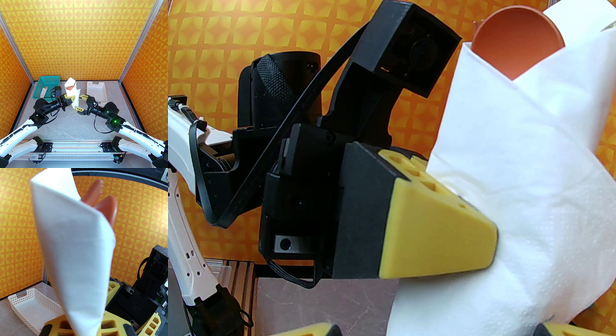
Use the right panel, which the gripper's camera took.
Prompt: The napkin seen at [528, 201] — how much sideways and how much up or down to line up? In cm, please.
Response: right: 2.7 cm, up: 3.7 cm

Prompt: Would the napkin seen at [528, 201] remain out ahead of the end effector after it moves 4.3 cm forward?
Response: no

